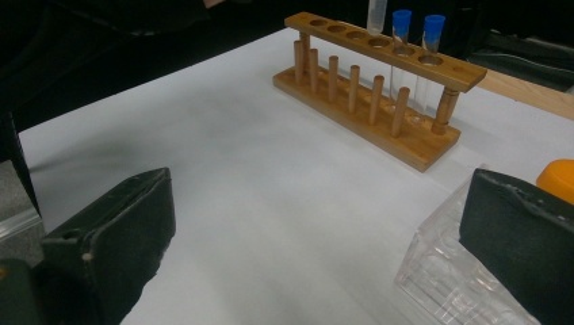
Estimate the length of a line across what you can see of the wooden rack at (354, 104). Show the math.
Actual span: about 19.3 cm
Edge pixels: (293, 66), (450, 118)
Apparent span = sqrt((450 - 293)^2 + (118 - 66)^2) = 165 px
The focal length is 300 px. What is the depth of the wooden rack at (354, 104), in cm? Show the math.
Depth = focal length * actual span / apparent span = 300 * 19.3 / 165 = 35.1 cm
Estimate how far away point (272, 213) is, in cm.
27.0
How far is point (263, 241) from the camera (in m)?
0.250
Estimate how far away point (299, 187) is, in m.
0.290
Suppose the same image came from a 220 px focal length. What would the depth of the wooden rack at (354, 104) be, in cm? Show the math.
Depth = focal length * actual span / apparent span = 220 * 19.3 / 165 = 25.7 cm
